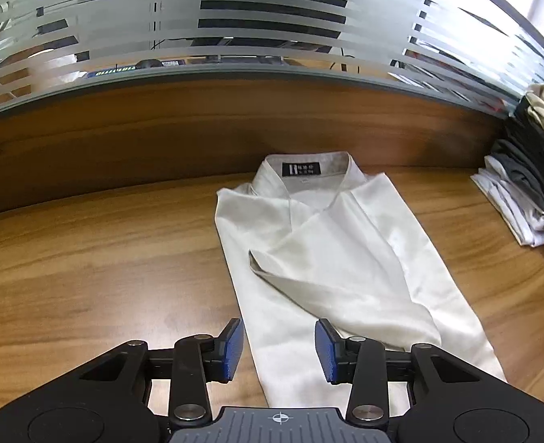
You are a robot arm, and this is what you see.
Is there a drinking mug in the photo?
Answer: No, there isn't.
How far is pixel <266, 327> from where the picture was taken?
Answer: Close to 24.2 centimetres.
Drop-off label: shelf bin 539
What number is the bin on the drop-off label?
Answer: The drop-off label gives bin 539.
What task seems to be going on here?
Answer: A garment laid out on the table seems to be getting folded.
the wooden table near <80, 277> or pixel <87, 178> nearer to camera
Answer: The wooden table near <80, 277> sits closer.
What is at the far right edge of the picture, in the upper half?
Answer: It is a stack of folded fabric in dark and light colours.
